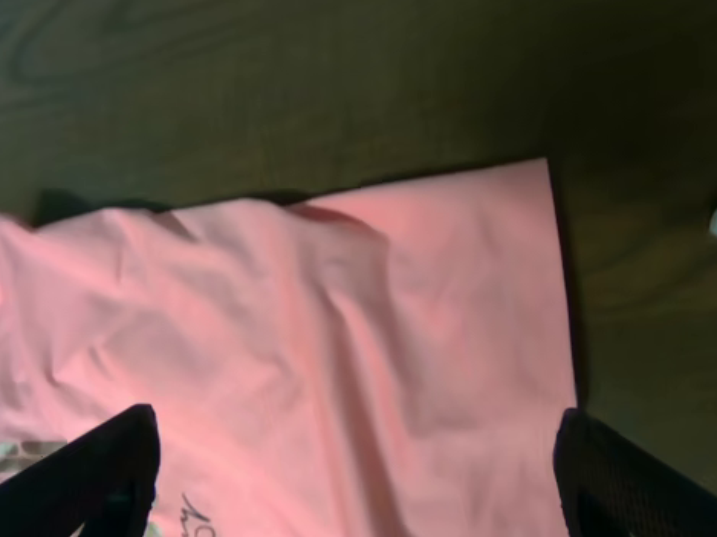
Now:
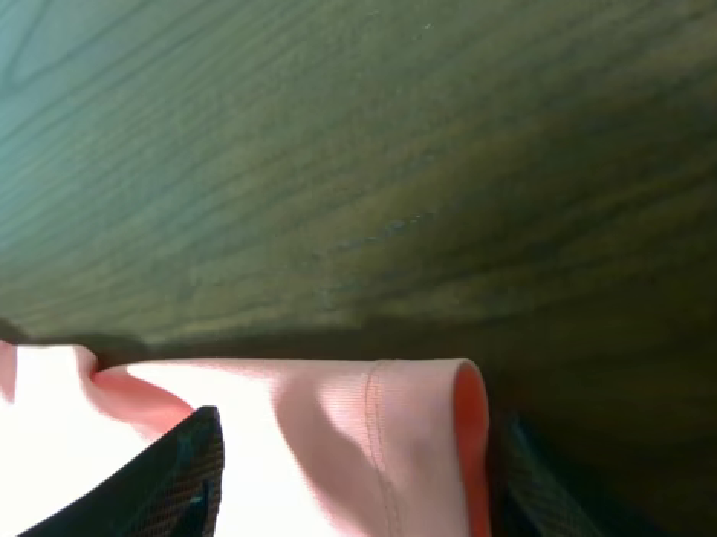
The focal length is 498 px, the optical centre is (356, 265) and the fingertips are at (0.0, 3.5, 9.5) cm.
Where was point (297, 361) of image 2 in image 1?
[446, 170]
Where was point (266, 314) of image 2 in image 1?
[405, 159]
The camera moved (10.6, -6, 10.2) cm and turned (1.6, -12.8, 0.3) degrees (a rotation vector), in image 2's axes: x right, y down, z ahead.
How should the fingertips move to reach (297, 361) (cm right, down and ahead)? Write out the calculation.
In image 1: (446, 170)
Lens distortion: small
With the camera's turn undone = (446, 170) rotated by (-1.6, 12.8, -0.3) degrees = (567, 178)
Parallax in x = 567 - 297 = 270 px
Pixels from centre = 567 - 356 = 211 px
Depth = (focal length * move right - pixels from centre * move ahead) / parallax = (498 * 10.6 - 211 * 10.2) / 270 = (5278.8 - 2152.2) / 270 = 3126.6 / 270 = 11.6 cm
Right of the camera = (x - centre x) * depth / focal length = (297 - 356) * 11.6 / 498 = -1.4 cm
Down from the camera = (y - centre y) * depth / focal length = (361 - 265) * 11.6 / 498 = 2.2 cm
From the fingertips = (right, down, depth) - fingertips = (-1.4, 2.2, 11.6) - (0.0, 3.5, 9.5) = (-1.4, -1.3, 2.1) cm
Between the fingers? no
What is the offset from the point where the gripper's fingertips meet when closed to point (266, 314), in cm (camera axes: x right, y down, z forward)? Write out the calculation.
In image 1: (405, 159)
Lens distortion: small
With the camera's turn undone = (405, 159) rotated by (-1.6, 12.8, -0.3) degrees = (521, 168)
Parallax in x = 521 - 266 = 255 px
Pixels from centre = 521 - 356 = 165 px
Depth = (focal length * move right - pixels from centre * move ahead) / parallax = (498 * 10.6 - 165 * 10.2) / 255 = (5278.8 - 1683) / 255 = 3595.8 / 255 = 14.1 cm
Right of the camera = (x - centre x) * depth / focal length = (266 - 356) * 14.1 / 498 = -2.5 cm
Down from the camera = (y - centre y) * depth / focal length = (314 - 265) * 14.1 / 498 = 1.4 cm
From the fingertips = (right, down, depth) - fingertips = (-2.5, 1.4, 14.1) - (0.0, 3.5, 9.5) = (-2.5, -2.1, 4.6) cm
Between the fingers? no
